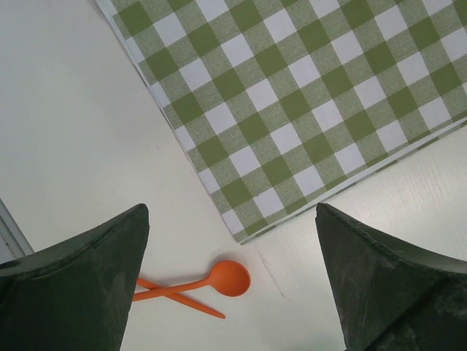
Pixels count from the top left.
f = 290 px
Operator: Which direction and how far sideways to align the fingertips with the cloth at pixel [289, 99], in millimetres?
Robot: Seen from the wrist camera, the cloth at pixel [289, 99] is offset from the fingertips by 58 millimetres right.
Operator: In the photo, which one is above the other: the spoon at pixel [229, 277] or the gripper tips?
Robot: The gripper tips appear above the spoon at pixel [229, 277] in the photo.
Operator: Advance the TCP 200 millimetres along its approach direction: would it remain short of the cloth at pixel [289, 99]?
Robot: no
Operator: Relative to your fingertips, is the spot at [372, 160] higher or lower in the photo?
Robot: The spot at [372, 160] is higher in the photo.
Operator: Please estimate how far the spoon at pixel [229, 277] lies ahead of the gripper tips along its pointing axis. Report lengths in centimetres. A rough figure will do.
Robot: Depth-wise, along the approach, the spoon at pixel [229, 277] lies in front of the fingers by 3 centimetres.
